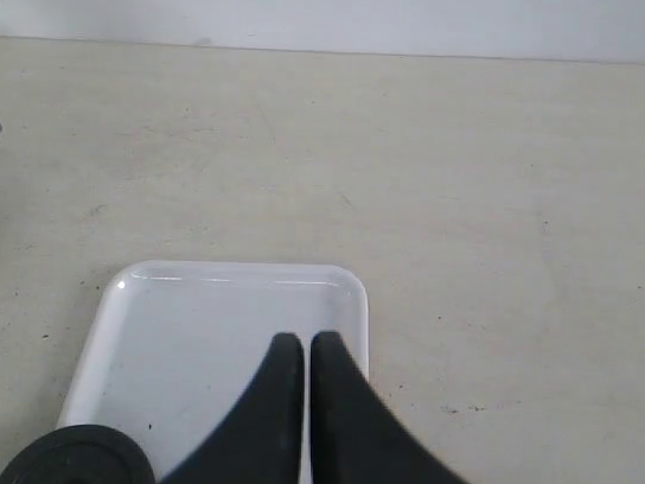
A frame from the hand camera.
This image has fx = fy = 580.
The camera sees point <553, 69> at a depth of 23.3 inches.
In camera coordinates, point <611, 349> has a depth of 16.0 inches.
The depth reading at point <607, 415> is 14.9 inches.
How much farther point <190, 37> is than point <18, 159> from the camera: 3.6 inches.
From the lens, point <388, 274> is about 17.7 inches away.
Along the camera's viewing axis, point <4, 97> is 23.7 inches out.
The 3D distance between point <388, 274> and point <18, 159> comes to 14.3 inches.
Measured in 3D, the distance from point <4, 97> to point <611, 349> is 23.8 inches.
